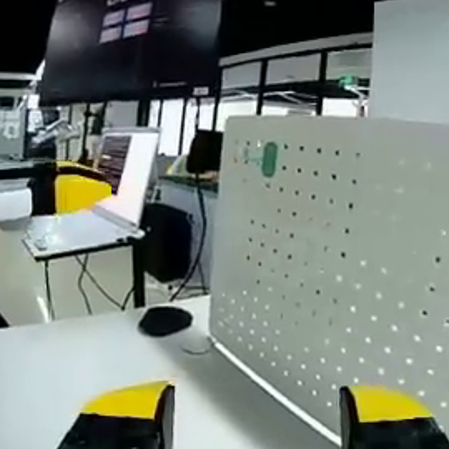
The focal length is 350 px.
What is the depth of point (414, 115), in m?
2.563
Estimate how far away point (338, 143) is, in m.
0.352
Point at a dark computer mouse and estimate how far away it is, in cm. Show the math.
Position in the image: (158, 321)
Edge pixels: (140, 321), (192, 321)
Span in pixels = 192 - 140 = 52 px
Real span ≈ 9.5 cm
Distance = focal length × real span / span in pixels = 350 × 9.5 / 52 = 63.9 cm
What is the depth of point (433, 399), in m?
0.269
